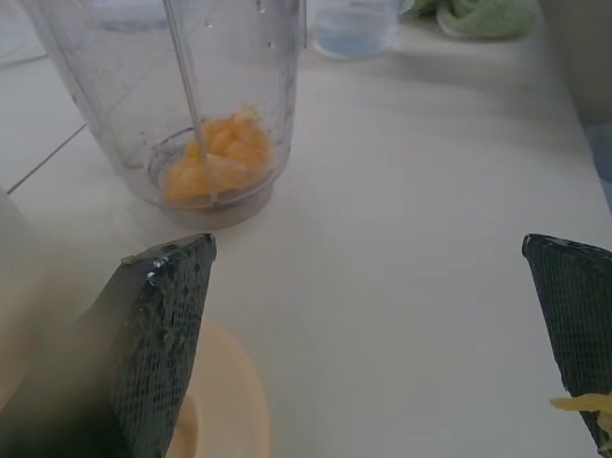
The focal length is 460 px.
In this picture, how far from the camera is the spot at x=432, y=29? roughly 19.3 inches
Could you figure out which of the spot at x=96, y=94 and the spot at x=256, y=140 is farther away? the spot at x=256, y=140
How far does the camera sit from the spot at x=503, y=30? roughly 17.7 inches
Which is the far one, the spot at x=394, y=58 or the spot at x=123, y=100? the spot at x=394, y=58
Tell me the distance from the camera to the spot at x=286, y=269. roughly 9.8 inches
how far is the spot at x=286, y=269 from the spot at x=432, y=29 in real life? roughly 14.8 inches
